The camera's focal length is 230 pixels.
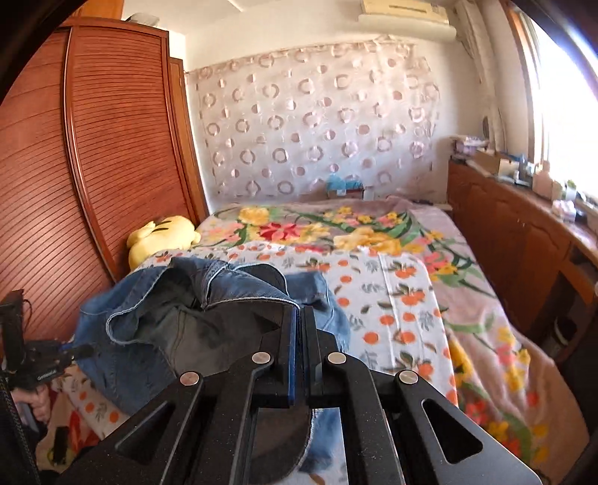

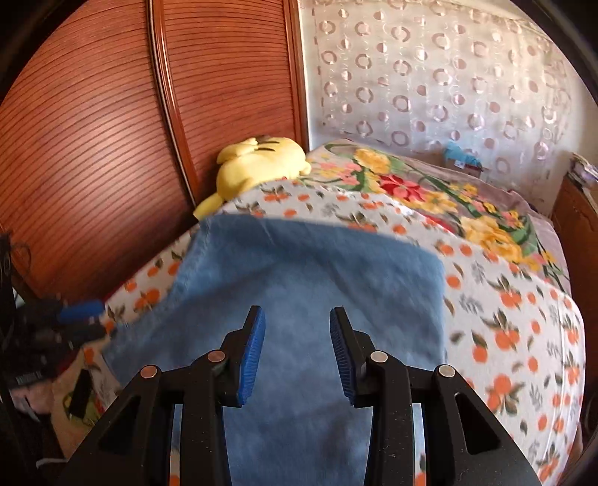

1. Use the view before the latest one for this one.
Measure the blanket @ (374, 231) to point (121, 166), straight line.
118.9 centimetres
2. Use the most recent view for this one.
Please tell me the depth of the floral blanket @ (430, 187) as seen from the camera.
92.8 centimetres
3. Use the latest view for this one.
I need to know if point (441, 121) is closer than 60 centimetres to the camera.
no
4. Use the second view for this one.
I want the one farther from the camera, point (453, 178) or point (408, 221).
point (453, 178)
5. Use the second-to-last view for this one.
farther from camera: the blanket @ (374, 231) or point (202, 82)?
point (202, 82)
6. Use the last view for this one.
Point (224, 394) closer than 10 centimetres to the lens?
yes
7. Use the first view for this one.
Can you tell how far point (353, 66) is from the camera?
148.3 centimetres
